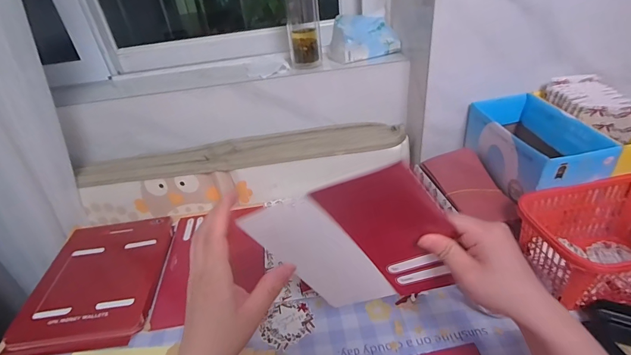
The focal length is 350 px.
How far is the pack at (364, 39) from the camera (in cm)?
71.9
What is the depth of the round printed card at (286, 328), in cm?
49.8
